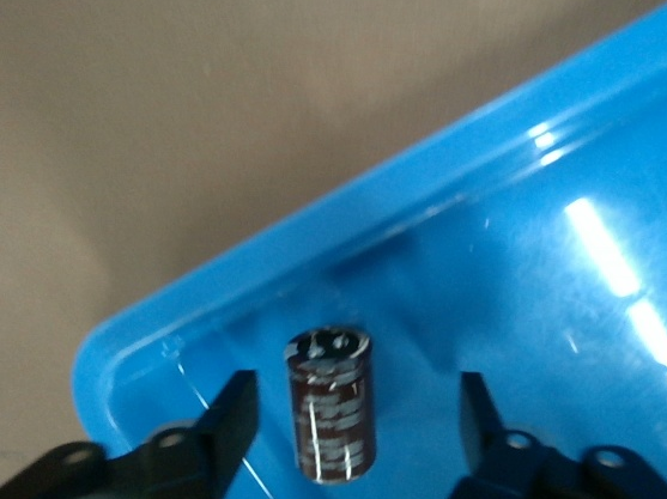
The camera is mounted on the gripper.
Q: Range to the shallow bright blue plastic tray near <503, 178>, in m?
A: 0.148 metres
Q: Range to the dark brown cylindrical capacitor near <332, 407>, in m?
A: 0.135 metres
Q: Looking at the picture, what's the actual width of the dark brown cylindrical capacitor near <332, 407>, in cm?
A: 2.4 centimetres
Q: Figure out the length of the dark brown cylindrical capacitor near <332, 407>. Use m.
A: 0.047 metres
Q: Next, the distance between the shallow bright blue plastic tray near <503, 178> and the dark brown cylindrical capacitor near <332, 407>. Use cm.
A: 8.7 centimetres
